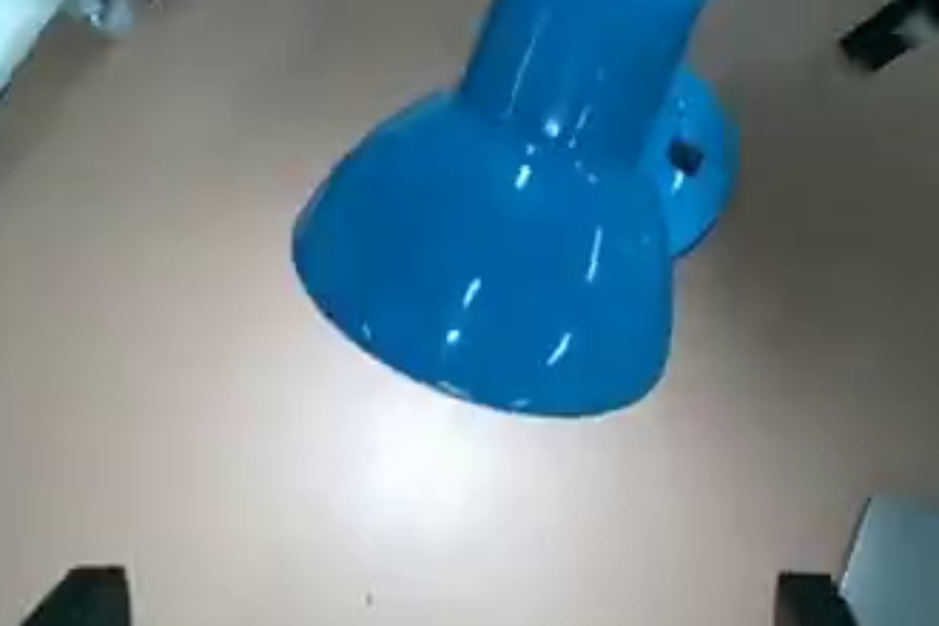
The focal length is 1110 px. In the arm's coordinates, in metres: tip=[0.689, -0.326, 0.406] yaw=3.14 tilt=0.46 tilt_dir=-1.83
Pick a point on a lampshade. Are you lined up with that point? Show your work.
Lampshade: pixel (533, 203)
Where the gripper would land: (411, 595)
Error right in the picture ≈ 0.023 m
Error up in the picture ≈ 0.094 m
Picture right, in the arm's axes = (cos(yaw), sin(yaw)) = (cos(3.14), sin(3.14)) = (-1.000, 0.002)
Picture up, in the arm's axes = (-sin(yaw), cos(yaw)) = (-0.002, -1.000)
Move = error right × picture right + error up × picture up = 0.023 × (-1.000, 0.002) + 0.094 × (-0.002, -1.000) = (-0.023, -0.094) m
New position = tip + move = (0.689, -0.326) + (-0.023, -0.094) = (0.666, -0.420) m
Distance to move = √((-0.023)² + (-0.094)²) = 0.097 m
Lined up (within 0.02 m)? 0.097 ≥ 0.02, so no
